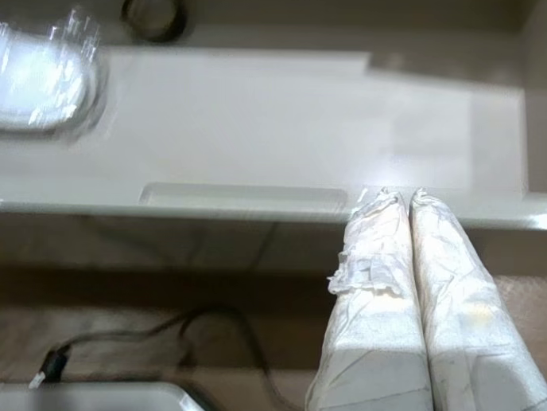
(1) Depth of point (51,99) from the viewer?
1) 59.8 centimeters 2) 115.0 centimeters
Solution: 1)
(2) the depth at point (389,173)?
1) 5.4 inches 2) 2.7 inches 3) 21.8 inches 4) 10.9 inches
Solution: 3)
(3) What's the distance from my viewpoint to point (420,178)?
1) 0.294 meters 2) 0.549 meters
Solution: 2)
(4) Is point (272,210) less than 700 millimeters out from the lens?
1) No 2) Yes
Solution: 2)
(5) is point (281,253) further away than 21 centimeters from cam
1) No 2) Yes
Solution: 2)
